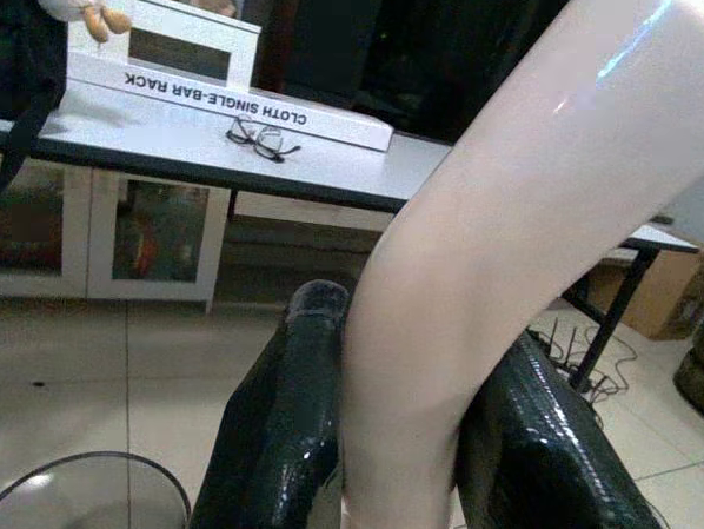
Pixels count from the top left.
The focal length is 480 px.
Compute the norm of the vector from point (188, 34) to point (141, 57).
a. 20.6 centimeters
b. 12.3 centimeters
b

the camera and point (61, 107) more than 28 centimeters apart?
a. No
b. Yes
b

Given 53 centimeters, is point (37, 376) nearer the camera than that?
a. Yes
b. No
b

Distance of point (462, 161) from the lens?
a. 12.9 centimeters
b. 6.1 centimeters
b

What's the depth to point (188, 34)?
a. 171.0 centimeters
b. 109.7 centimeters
b

